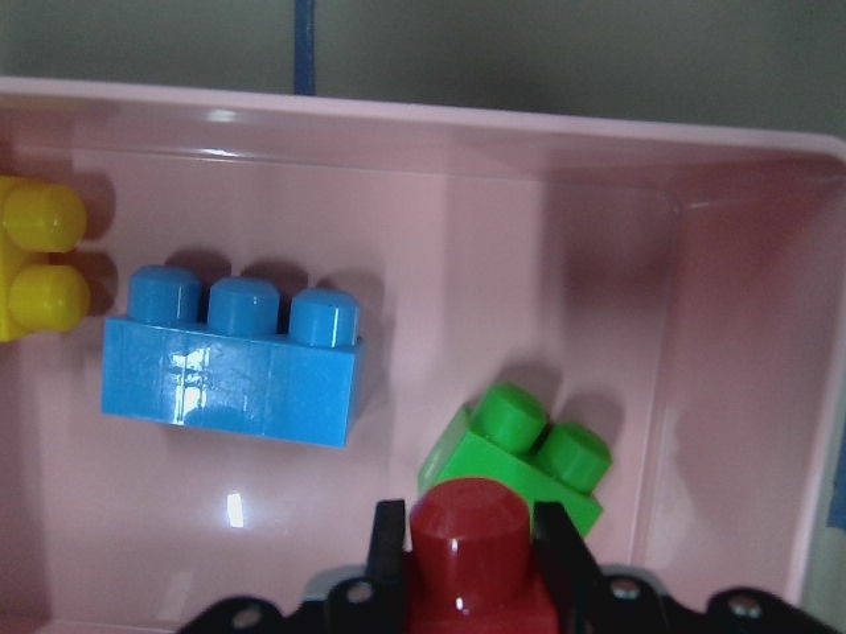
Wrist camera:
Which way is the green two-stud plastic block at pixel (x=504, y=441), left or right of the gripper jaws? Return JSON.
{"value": "right"}
